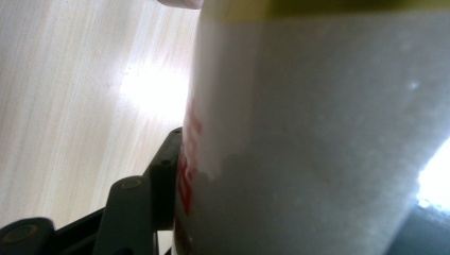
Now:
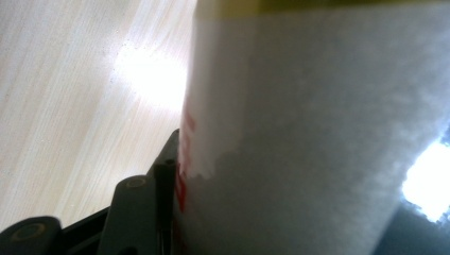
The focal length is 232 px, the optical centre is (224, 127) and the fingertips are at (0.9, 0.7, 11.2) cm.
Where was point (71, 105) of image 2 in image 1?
[83, 140]
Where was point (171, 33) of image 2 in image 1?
[170, 54]
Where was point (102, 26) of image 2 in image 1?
[103, 60]
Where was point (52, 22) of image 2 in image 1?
[55, 66]
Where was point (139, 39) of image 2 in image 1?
[140, 65]
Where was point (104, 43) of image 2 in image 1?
[107, 75]
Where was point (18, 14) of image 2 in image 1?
[23, 65]
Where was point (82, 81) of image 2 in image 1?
[90, 115]
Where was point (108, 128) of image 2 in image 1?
[121, 155]
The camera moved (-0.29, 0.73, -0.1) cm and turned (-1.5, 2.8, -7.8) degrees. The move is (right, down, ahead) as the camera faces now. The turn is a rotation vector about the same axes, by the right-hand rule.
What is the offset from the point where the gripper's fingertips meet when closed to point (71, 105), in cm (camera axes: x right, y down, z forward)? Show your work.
Match in image 1: (83, 140)
Lens distortion: small
Without the rotation = (83, 140) rotated by (1.5, -2.8, 7.8) degrees = (67, 114)
Parallax in y = 114 - 105 = 9 px, too small to triangulate
Depth by eye ≈ 18.9 cm
Right of the camera = (x - centre x) × depth / focal length = (71 - 224) × 18.9 / 232 = -12.5 cm
Down from the camera = (y - centre y) × depth / focal length = (105 - 127) × 18.9 / 232 = -1.8 cm
From the fingertips = (right, down, depth) - fingertips = (-12.5, -1.8, 18.9) - (0.9, 0.7, 11.2) = (-13.4, -2.5, 7.7) cm
Between the fingers? no
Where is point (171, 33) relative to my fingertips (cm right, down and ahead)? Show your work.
Match in image 1: (170, 54)
Lens distortion: small
Without the rotation = (170, 54) rotated by (1.5, -2.8, 7.8) degrees = (168, 39)
Parallax in y = 39 - 33 = 6 px, too small to triangulate
Depth by eye ≈ 30.1 cm
Right of the camera ≈ -7.0 cm
Down from the camera ≈ -12.3 cm
From the fingertips = (right, down, depth) - fingertips = (-7.0, -12.3, 30.1) - (0.9, 0.7, 11.2) = (-7.9, -13.0, 18.9) cm
Between the fingers? no
